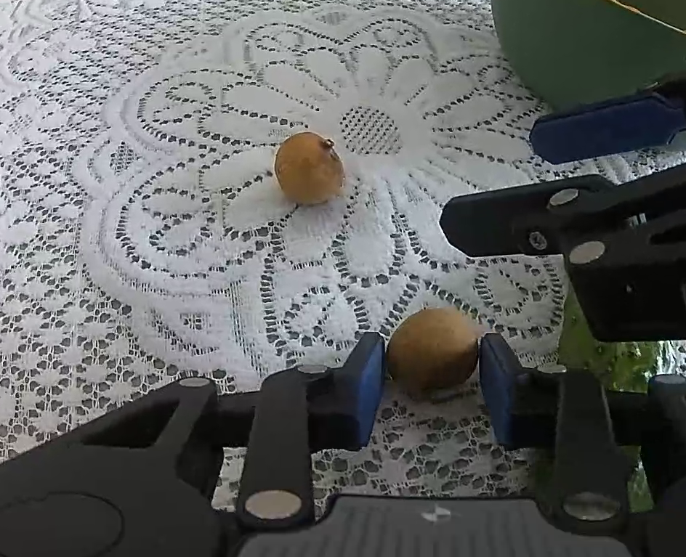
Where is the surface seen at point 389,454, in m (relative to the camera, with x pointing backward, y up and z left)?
(-0.157, -0.053, -0.012)

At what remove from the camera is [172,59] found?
0.268 m

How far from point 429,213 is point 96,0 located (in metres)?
0.280

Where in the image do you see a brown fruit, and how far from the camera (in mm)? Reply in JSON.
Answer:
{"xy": [432, 349], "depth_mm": 146}

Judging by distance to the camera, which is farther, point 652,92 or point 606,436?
point 652,92

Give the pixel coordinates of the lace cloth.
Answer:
[69, 184]

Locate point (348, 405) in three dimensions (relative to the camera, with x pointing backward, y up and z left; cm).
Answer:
(-10.7, -2.5, -0.1)

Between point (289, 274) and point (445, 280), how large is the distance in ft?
0.183

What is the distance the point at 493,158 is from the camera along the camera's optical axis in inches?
9.28

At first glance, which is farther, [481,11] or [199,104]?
[481,11]

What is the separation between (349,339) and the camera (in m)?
0.179

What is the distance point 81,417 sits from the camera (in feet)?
0.511

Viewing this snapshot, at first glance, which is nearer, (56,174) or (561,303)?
(561,303)

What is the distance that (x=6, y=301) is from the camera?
17.7 centimetres

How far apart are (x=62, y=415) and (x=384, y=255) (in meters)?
0.127

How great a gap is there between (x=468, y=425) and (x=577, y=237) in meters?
0.080

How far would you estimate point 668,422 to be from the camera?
7.4 cm

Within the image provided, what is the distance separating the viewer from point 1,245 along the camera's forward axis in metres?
0.192

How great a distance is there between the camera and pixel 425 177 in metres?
0.225
